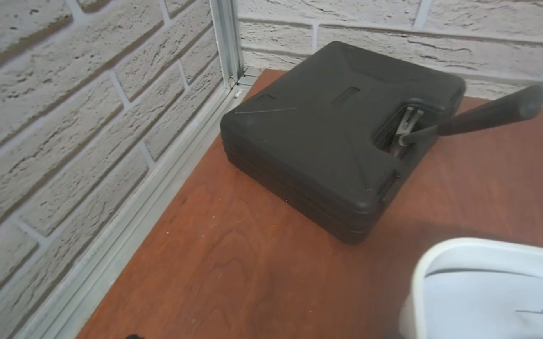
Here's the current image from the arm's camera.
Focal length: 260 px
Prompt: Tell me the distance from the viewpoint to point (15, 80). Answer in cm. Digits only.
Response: 21.6

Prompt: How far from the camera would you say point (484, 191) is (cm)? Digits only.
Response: 29.0

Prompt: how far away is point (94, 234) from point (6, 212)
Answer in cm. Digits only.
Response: 10.0

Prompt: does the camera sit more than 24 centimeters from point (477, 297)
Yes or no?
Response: no

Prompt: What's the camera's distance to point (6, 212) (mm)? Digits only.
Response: 227

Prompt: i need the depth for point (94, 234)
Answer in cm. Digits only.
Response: 31.6

